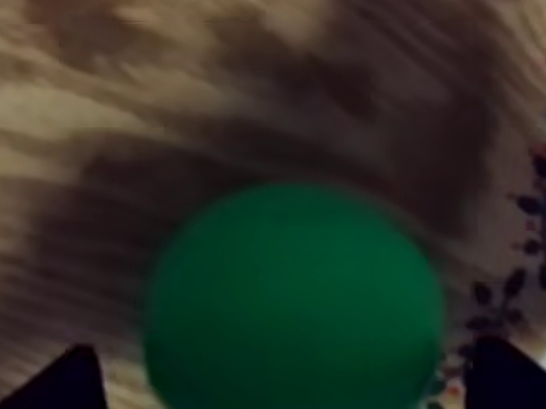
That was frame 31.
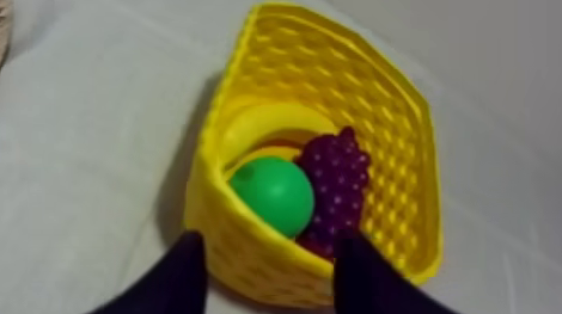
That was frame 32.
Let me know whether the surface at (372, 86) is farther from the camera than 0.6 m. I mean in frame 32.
No
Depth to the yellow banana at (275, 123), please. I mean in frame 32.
0.378 m
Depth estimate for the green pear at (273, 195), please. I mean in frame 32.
0.309 m
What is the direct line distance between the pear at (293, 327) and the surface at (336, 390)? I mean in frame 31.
0.015 m
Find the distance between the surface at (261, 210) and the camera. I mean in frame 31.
0.118 m
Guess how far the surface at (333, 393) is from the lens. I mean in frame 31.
0.112 m
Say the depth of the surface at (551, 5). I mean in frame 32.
0.528 m
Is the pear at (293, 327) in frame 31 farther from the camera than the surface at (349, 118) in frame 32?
No
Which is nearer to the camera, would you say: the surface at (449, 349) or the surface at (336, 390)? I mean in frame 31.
The surface at (336, 390)
